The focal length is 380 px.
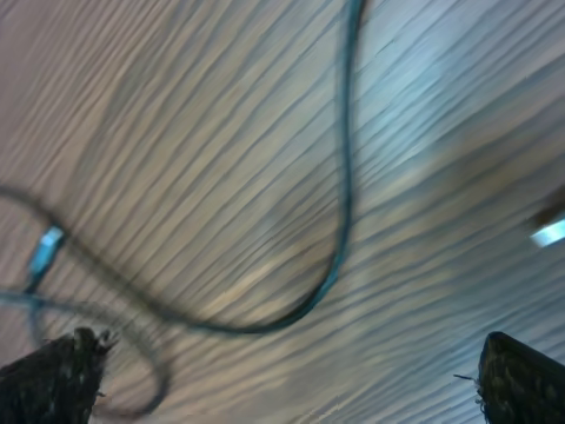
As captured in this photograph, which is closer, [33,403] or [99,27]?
[33,403]

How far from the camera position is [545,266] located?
13.4 cm

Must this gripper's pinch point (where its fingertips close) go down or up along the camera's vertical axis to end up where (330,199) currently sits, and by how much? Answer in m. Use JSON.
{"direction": "up", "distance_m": 0.040}

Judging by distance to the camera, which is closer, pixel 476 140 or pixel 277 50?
pixel 476 140

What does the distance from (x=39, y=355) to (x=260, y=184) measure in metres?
0.114

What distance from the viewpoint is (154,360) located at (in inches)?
8.94

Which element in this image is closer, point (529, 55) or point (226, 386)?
point (529, 55)

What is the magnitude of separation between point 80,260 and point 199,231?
0.308ft

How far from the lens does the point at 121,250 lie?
221 millimetres

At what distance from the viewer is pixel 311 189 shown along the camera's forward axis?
0.166 m

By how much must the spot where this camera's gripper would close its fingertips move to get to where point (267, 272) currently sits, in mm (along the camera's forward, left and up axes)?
(89, 10, 5)

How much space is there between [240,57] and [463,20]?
0.090 m

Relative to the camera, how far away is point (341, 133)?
0.511 ft

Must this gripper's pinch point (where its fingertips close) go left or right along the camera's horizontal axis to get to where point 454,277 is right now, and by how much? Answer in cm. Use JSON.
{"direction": "right", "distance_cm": 6.5}

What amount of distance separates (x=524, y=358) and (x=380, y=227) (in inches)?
3.28

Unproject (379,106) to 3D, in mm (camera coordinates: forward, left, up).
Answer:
(148, -38, 41)

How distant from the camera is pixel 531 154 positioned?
13.0cm

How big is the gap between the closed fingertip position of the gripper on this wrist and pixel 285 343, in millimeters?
97

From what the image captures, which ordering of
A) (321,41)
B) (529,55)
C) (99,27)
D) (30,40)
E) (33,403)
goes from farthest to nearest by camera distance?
(30,40) → (99,27) → (321,41) → (529,55) → (33,403)

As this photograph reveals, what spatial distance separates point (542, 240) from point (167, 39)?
0.593 ft

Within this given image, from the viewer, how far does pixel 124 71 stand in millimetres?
196

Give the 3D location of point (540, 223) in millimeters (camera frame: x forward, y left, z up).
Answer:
(132, -93, -4)

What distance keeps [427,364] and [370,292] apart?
0.039 m

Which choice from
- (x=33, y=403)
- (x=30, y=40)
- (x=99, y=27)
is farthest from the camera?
(x=30, y=40)

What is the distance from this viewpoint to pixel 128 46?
192mm

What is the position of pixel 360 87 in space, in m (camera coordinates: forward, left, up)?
(0.149, -0.031, 0.049)

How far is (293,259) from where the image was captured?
0.578ft
